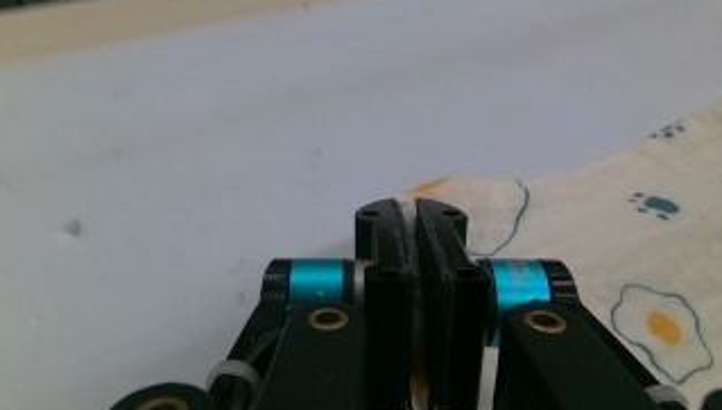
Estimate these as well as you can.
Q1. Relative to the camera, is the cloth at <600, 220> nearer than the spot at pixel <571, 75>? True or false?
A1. True.

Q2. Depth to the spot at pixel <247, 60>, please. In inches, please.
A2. Its depth is about 8.4 in.

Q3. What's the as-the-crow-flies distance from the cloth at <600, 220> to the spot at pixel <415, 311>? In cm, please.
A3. About 11.7 cm.

